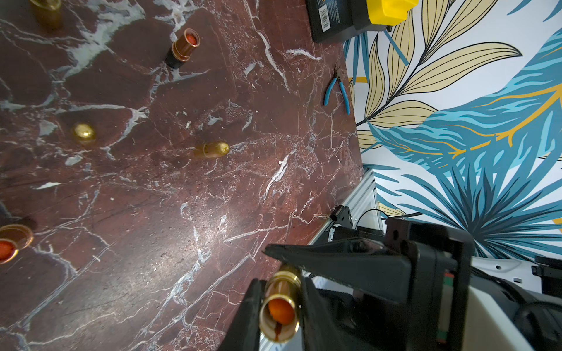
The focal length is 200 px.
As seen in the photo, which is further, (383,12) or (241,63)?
(383,12)

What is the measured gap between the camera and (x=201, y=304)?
28.5 cm

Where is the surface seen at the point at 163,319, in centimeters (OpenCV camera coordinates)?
(-14.9, 17.3, 25.0)

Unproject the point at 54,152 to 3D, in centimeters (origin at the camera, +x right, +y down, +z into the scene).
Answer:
(-21.2, -2.0, 18.4)

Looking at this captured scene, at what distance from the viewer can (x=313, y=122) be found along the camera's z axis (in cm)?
46.6

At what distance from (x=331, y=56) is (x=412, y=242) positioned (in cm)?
52.8

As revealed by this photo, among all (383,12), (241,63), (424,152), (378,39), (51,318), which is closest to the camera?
(51,318)

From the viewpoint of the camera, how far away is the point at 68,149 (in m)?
0.190

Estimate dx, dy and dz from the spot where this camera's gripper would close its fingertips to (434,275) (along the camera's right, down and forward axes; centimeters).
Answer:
(7.6, -0.4, 0.1)

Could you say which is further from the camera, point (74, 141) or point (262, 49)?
point (262, 49)

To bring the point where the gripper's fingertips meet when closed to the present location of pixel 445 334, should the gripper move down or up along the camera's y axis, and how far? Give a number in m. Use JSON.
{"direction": "down", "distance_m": 0.022}

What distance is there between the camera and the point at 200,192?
28.1cm

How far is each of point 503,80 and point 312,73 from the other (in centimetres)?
41.2

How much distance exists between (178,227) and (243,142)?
6.05 inches

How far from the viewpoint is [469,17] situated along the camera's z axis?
42.1 cm

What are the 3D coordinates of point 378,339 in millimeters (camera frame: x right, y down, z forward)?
(53, 83, 106)

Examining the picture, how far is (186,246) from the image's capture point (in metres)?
0.270

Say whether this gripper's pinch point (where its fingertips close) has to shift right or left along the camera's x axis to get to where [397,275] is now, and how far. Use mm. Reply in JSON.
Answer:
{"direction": "right", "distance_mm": 58}

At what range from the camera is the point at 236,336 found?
62 mm

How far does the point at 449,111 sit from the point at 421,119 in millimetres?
61

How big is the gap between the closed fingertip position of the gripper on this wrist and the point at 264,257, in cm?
28.9

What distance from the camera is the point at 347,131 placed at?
58.6cm

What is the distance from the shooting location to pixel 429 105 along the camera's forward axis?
53.0 cm

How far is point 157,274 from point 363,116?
0.672 m

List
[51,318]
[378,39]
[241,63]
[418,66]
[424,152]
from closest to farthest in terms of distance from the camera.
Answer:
[51,318] < [241,63] < [418,66] < [378,39] < [424,152]

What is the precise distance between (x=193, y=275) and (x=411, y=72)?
2.179 feet

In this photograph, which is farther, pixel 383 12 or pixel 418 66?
pixel 418 66
